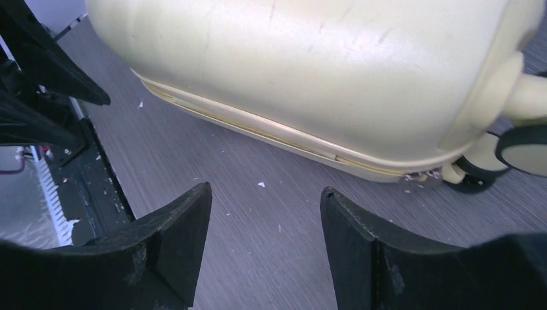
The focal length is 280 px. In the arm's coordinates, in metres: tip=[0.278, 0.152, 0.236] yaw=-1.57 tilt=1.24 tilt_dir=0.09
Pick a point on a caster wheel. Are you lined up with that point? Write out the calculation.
Caster wheel: pixel (521, 150)
Going straight down, the gripper lands at: (310, 232)
Offset right in the picture ≈ 0.141 m
Offset up in the picture ≈ 0.023 m
Picture right, in the arm's axes = (cos(yaw), sin(yaw)) = (cos(-1.57), sin(-1.57)) = (0.001, -1.000)
Picture up, in the arm's axes = (-sin(yaw), cos(yaw)) = (1.000, 0.001)
Move = offset right * picture right + offset up * picture up = 0.141 * (0.001, -1.000) + 0.023 * (1.000, 0.001) = (0.023, -0.141) m
Target = tip + move = (0.278, 0.152) + (0.023, -0.141) = (0.301, 0.011) m
Length of the move = sqrt(0.023^2 + (-0.141)^2) = 0.143 m
Lined up (within 0.02 m)? 0.143 >= 0.02, so no
